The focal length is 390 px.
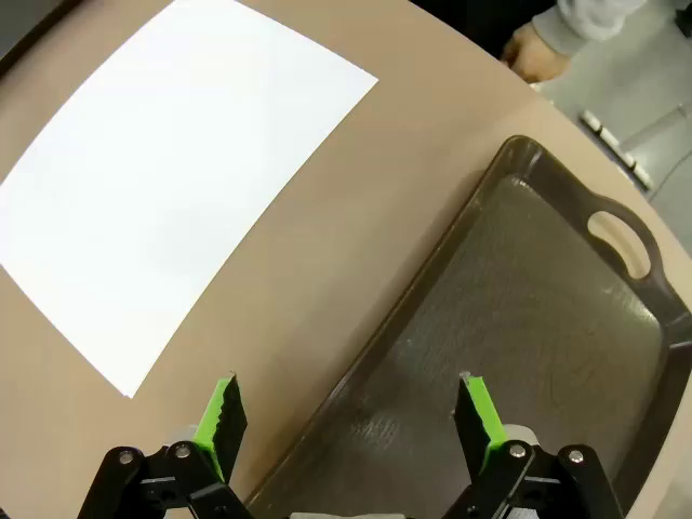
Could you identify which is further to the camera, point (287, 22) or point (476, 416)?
point (287, 22)

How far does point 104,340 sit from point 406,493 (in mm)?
230

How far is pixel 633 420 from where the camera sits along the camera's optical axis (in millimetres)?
268

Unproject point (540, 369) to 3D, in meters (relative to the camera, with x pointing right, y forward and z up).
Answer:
(0.145, 0.262, -0.074)

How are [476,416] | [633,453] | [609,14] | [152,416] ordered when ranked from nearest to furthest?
[476,416] < [152,416] < [633,453] < [609,14]

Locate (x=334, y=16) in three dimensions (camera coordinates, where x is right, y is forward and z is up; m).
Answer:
(-0.011, 0.299, 0.226)

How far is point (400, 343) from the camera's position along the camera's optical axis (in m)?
0.251

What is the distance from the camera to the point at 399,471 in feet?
0.774

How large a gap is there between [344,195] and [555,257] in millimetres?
173

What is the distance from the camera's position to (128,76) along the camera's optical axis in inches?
10.33

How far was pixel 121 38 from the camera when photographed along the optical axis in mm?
268

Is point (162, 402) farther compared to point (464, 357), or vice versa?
point (464, 357)

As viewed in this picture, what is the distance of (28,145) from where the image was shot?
0.240 meters

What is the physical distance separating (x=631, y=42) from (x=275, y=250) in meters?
2.440

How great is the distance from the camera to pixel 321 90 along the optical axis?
0.926ft

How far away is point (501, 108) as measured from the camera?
0.305 meters

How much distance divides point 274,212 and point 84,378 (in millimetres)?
180

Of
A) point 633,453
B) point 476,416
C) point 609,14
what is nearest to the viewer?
point 476,416

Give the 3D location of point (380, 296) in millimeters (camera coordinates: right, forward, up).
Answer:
(22, 260, -18)

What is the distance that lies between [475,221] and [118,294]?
0.844ft

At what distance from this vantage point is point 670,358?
0.283m

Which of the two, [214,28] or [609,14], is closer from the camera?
[214,28]

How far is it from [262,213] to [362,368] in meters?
0.121
